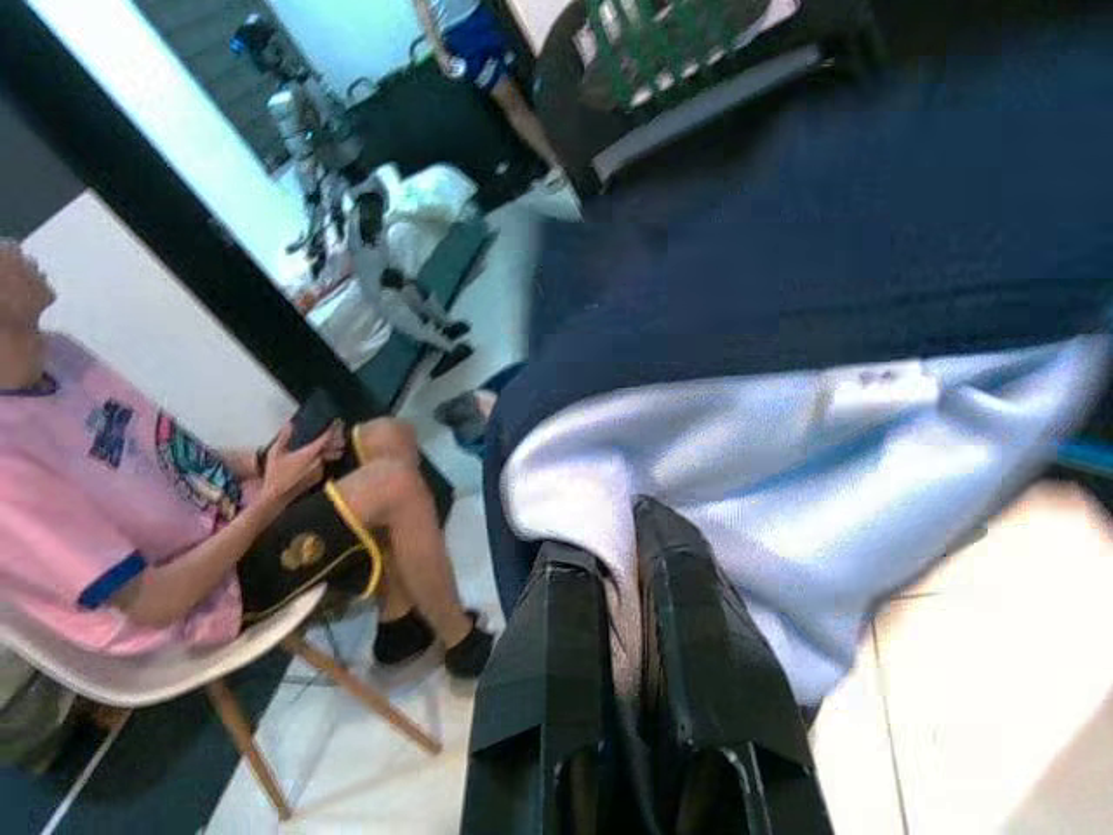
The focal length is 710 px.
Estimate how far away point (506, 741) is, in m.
0.065
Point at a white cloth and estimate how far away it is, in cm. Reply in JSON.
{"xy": [828, 482], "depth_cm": 10.8}
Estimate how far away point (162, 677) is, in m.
1.010
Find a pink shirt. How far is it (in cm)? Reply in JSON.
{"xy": [110, 491], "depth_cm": 91.2}
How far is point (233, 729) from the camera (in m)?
1.127
